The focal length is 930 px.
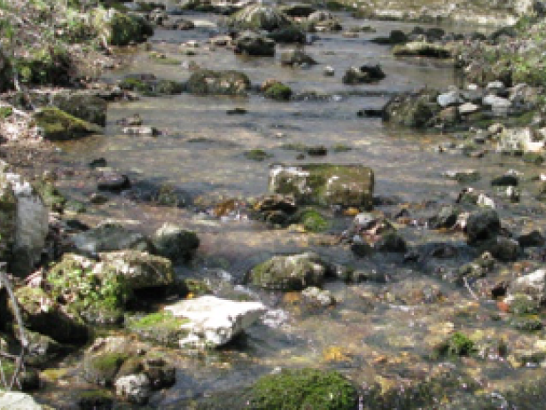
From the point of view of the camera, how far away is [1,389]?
570 centimetres

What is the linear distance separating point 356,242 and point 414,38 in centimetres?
1337

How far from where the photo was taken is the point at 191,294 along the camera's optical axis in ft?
25.7

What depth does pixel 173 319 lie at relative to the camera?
7.10m

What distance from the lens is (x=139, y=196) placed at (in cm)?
1037

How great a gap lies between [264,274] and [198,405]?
2275 mm

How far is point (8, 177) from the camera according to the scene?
7.50 m

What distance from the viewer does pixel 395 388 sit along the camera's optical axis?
630 cm

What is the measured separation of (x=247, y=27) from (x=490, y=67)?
266 inches

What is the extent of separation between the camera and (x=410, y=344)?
6.98 m

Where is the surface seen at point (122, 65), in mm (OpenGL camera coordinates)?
(-2708, 2539, -17342)

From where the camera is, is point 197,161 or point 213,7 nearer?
point 197,161

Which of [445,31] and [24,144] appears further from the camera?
[445,31]

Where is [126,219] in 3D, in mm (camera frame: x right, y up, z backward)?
(-1462, -150, -9543)

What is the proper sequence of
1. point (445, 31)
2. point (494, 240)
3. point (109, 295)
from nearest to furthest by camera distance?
point (109, 295), point (494, 240), point (445, 31)

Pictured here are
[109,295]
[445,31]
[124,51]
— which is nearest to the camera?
[109,295]

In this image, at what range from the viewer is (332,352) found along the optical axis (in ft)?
22.4

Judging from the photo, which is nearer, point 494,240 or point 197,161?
point 494,240

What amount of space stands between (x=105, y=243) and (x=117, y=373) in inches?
85.9

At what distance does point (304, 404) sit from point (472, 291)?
2671 millimetres

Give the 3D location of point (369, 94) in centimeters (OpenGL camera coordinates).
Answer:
(169, 193, -1626)

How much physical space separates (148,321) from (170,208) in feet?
9.87

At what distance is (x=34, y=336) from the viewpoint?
21.7ft
